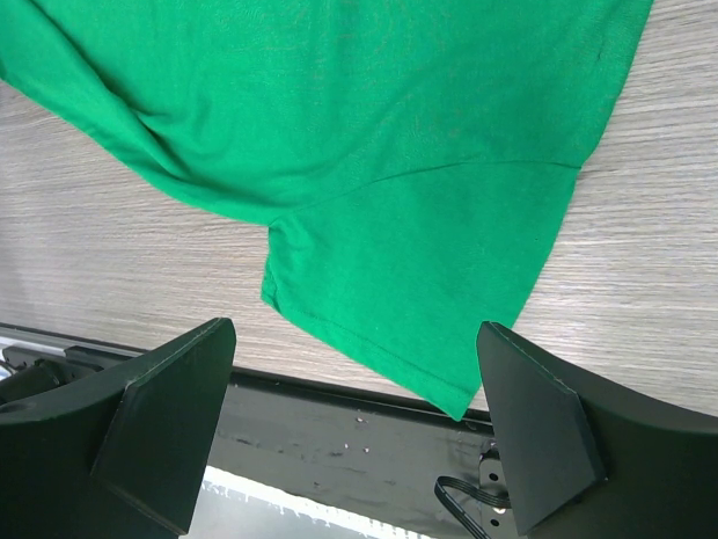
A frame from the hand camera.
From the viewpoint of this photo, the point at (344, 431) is 36.1 cm away.
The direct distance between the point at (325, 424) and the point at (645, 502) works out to 32.5 cm.
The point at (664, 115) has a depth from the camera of 20.4 cm.
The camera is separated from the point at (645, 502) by 6.3 cm.
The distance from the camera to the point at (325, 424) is 36.7 cm.
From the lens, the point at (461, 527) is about 33.7 cm away.
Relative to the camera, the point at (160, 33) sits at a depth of 31.1 cm.
